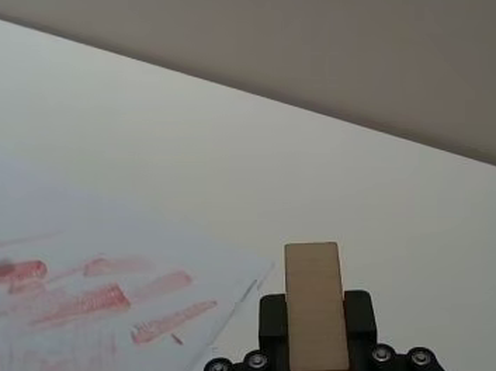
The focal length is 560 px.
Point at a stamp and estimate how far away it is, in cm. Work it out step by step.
Location: (314, 326)
Edges: (287, 329), (346, 325)
Apparent size = sqrt((346 - 287)^2 + (329 - 325)^2) = 59 px
Real size ≈ 1.7 cm
Distance from the camera = focal length * real size / apparent size = 560 * 1.7 / 59 = 16.1 cm
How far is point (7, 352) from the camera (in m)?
0.244
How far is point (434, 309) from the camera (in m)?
0.286
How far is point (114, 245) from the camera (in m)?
0.302
